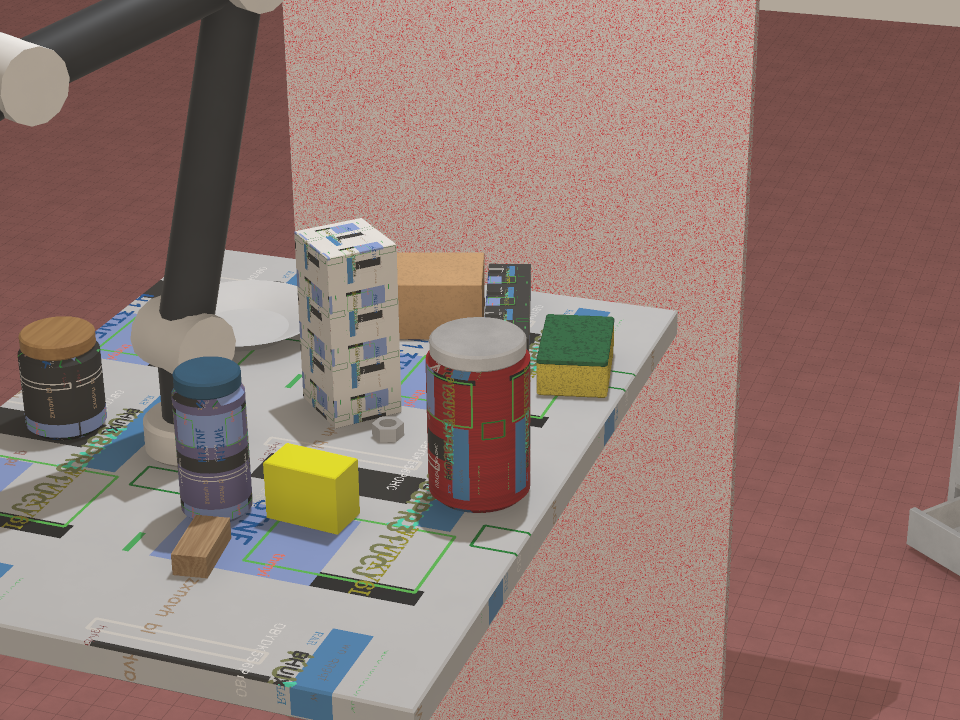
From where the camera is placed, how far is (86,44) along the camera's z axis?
1.606m

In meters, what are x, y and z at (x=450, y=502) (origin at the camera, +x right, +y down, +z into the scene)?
(-0.025, 0.123, 1.712)

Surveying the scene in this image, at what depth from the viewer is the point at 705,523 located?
250.0 centimetres

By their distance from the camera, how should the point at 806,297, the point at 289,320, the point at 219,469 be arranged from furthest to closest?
the point at 806,297
the point at 289,320
the point at 219,469

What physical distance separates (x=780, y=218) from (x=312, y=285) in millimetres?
3031

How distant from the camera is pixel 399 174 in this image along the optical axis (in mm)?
2443

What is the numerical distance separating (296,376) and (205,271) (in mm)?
242

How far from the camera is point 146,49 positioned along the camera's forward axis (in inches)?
236.73

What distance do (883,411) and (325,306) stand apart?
7.252 ft

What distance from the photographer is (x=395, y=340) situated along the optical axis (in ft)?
6.074

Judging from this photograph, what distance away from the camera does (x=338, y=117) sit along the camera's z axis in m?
2.439

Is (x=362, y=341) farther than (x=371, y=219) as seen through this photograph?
No

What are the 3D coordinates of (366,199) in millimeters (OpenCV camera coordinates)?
(-141, -199, 2474)

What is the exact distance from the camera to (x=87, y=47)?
1607mm

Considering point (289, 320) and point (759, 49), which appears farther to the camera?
point (759, 49)

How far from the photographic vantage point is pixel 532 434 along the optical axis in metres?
1.844

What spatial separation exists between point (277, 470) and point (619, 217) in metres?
0.805
